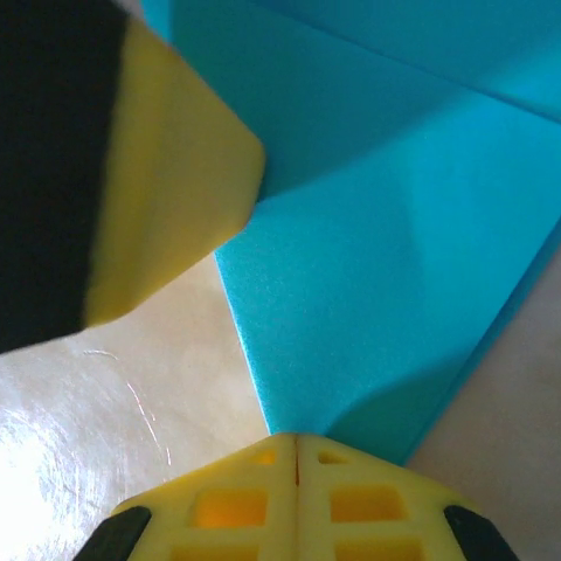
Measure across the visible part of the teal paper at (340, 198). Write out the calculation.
Real size ≈ 6.8 cm
Endpoints: (260, 402), (394, 61)
Apparent size = √((394 - 260)² + (402 - 61)²) = 366 px
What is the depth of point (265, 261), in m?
0.090
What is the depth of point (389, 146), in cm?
7.6
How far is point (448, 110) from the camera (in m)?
0.072
